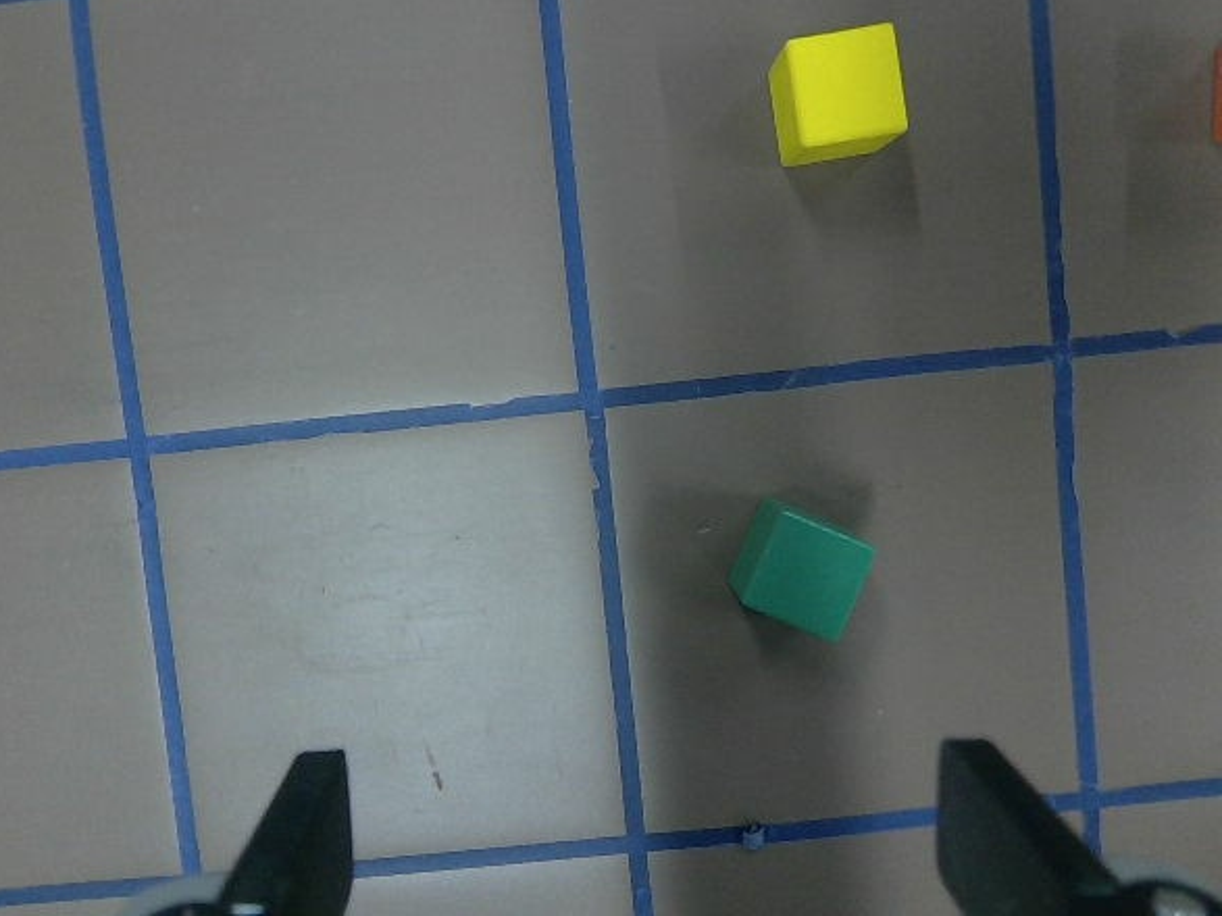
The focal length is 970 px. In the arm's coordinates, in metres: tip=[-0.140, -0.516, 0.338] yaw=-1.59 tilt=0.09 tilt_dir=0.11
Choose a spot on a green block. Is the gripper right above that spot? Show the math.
Green block: at (804, 569)
Spot straight below the gripper: (599, 515)
Error right in the picture: about 0.095 m
Error up in the picture: about -0.021 m
Picture right, in the arm's axes = (cos(yaw), sin(yaw)) = (cos(-1.59), sin(-1.59)) = (-0.019, -1.000)
Picture up, in the arm's axes = (-sin(yaw), cos(yaw)) = (1.000, -0.019)
Move = error right * picture right + error up * picture up = 0.095 * (-0.019, -1.000) + (-0.021) * (1.000, -0.019) = (-0.023, -0.095) m
New position = tip + move = (-0.140, -0.516) + (-0.023, -0.095) = (-0.163, -0.611) m
Distance to move = sqrt((-0.023)^2 + (-0.095)^2) = 0.098 m
Lined up (within 0.02 m)? 0.098 >= 0.02, so no
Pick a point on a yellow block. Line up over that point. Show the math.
Yellow block: at (842, 92)
Spot straight below the gripper: (599, 515)
Error right in the picture: about 0.114 m
Error up in the picture: about 0.201 m
Picture right, in the arm's axes = (cos(yaw), sin(yaw)) = (cos(-1.59), sin(-1.59)) = (-0.019, -1.000)
Picture up, in the arm's axes = (-sin(yaw), cos(yaw)) = (1.000, -0.019)
Move = error right * picture right + error up * picture up = 0.114 * (-0.019, -1.000) + 0.201 * (1.000, -0.019) = (0.199, -0.118) m
New position = tip + move = (-0.140, -0.516) + (0.199, -0.118) = (0.059, -0.634) m
Distance to move = sqrt(0.199^2 + (-0.118)^2) = 0.231 m
Lined up to begin with (within 0.02 m)? 0.231 >= 0.02, so no
